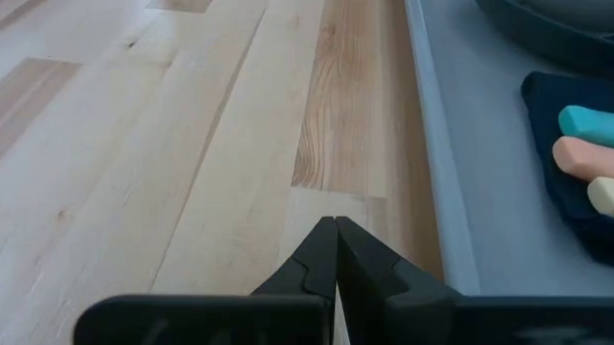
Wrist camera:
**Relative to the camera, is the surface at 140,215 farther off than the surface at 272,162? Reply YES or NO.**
NO.

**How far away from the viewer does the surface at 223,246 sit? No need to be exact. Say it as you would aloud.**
Thirteen centimetres.

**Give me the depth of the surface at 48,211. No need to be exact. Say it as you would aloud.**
Fourteen centimetres.

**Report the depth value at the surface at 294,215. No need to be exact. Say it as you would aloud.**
Fourteen centimetres.

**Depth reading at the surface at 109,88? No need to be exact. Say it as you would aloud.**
Nineteen centimetres.

